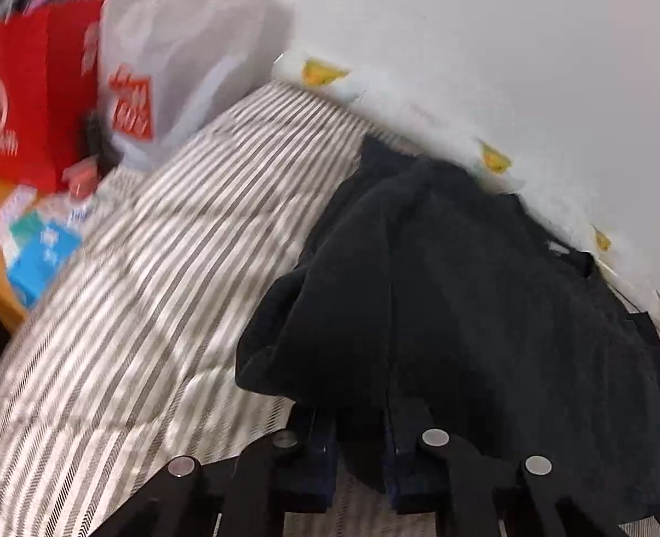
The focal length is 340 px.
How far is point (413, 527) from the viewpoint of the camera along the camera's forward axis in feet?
0.42

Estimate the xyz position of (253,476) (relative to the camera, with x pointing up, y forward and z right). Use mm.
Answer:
(-45, 61, -18)

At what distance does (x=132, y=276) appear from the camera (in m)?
0.16

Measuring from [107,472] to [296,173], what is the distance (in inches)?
9.48

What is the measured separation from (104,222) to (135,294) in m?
0.06

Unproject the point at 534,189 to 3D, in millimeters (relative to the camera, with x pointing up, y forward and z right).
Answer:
(110, 379, 273)

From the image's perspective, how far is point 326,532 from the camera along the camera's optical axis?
11.5cm

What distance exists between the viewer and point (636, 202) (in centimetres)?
35.6

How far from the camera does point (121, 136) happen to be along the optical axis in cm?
35.7

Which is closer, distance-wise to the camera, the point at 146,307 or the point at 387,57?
the point at 146,307

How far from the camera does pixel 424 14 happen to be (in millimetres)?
307

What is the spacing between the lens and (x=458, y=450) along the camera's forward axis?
67 mm

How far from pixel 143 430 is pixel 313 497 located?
10.0 centimetres

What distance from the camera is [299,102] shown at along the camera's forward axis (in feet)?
1.15

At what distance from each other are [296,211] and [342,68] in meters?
0.25

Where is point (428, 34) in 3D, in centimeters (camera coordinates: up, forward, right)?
(28.8, 32.3, 11.3)

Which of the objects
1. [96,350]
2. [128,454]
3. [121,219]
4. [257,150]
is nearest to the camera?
[128,454]

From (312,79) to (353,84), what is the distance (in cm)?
4.8

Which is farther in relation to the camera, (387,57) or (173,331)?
(387,57)

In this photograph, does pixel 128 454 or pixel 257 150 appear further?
pixel 257 150

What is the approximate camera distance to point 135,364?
0.443ft

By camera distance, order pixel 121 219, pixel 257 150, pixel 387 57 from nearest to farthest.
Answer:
pixel 121 219 → pixel 257 150 → pixel 387 57

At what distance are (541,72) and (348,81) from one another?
9.79 inches
